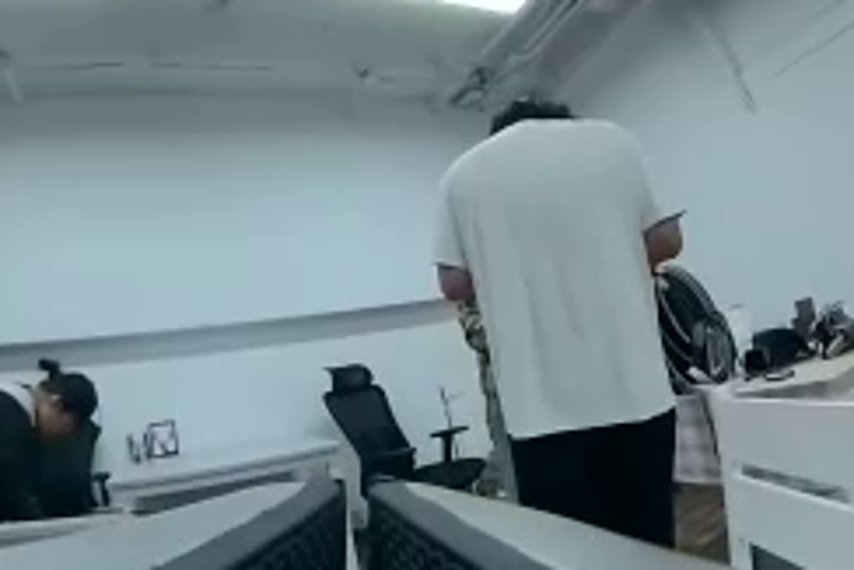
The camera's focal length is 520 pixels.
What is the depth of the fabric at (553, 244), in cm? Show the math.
Actual size ≈ 63.8 cm
Opposite edges: (553, 124), (553, 431)
Size in pixels = 431 − 124 = 307 px
Distance from the camera = focal length × actual size / size in pixels = 520 × 63.8 / 307 = 108.1 cm
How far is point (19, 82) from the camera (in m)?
2.837
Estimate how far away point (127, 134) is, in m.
3.149
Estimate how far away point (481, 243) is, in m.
1.099
